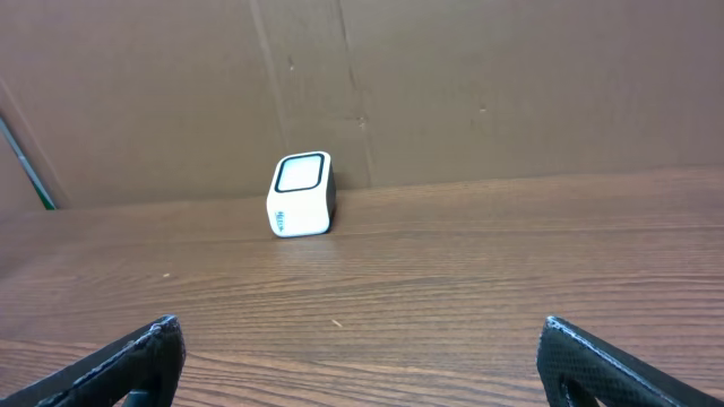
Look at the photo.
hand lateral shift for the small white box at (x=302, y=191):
left: 8.4 cm
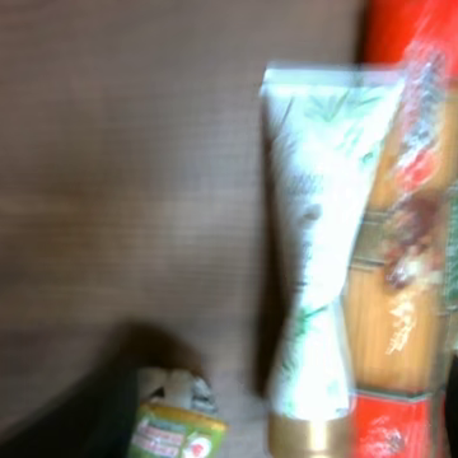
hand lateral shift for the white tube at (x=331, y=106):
right: 2.5 cm
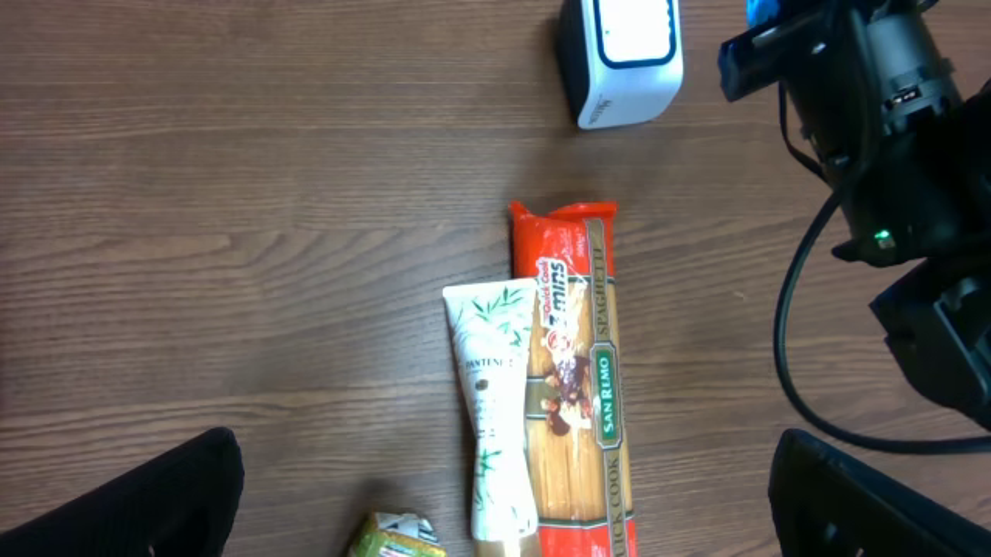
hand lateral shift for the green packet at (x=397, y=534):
left: 6.6 cm
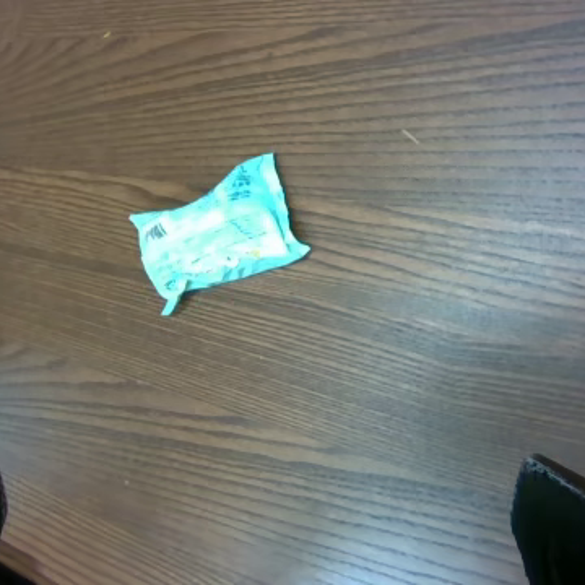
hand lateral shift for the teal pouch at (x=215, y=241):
left: 2.9 cm
